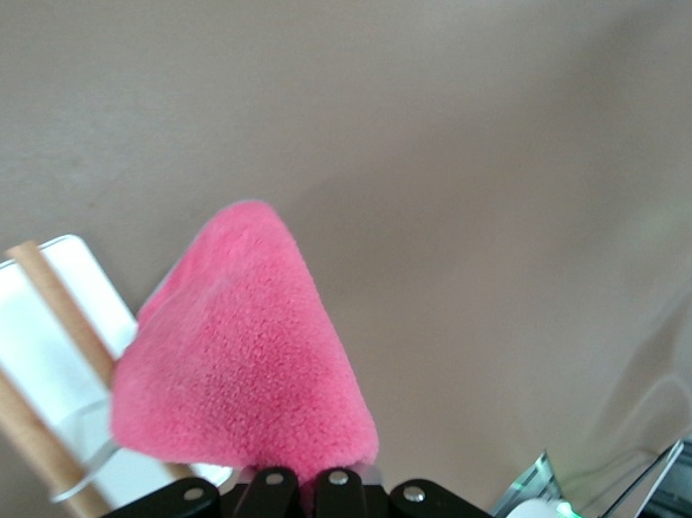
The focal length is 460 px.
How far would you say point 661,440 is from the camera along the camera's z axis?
2.548 ft

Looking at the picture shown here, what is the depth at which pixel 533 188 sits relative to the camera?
59.8 cm

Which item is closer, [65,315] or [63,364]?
[65,315]

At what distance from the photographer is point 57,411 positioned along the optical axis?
1.069ft

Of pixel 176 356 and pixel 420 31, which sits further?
pixel 420 31

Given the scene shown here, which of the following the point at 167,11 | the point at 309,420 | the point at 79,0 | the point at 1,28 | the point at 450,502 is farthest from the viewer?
the point at 167,11

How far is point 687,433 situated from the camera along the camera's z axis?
82.4 centimetres

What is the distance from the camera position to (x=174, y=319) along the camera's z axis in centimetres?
19.6

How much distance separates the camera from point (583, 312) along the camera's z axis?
0.658 metres

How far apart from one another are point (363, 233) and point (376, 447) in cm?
34.3

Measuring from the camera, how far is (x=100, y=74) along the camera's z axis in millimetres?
347

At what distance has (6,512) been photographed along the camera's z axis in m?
0.316

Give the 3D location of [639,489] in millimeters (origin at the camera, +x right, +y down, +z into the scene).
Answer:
(485, 381, 741)

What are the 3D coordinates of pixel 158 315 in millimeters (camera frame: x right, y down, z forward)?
(-90, 27, 218)

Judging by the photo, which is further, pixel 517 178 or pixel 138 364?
pixel 517 178

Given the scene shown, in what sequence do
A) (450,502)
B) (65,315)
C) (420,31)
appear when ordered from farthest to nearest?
(420,31) > (65,315) > (450,502)

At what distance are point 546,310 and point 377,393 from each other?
11.19 inches

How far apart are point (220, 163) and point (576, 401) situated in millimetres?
588

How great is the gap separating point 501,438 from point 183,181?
482 millimetres

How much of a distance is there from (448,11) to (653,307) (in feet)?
1.923

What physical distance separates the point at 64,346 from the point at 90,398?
0.044 m

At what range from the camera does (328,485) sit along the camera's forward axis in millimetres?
113

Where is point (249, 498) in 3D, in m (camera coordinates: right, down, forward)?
(-0.023, 0.057, 0.106)
